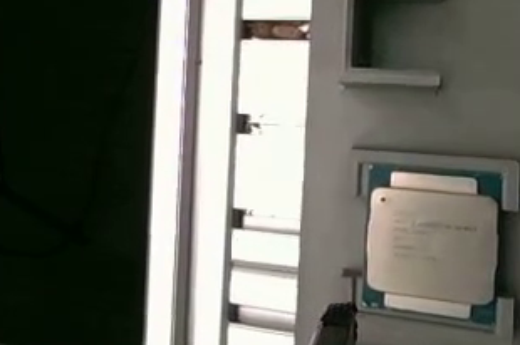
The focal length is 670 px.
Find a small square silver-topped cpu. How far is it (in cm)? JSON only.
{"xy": [430, 240], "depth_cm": 23.9}
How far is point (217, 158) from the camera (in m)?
0.290
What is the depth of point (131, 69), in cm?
127.7
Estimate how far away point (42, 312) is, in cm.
134.8
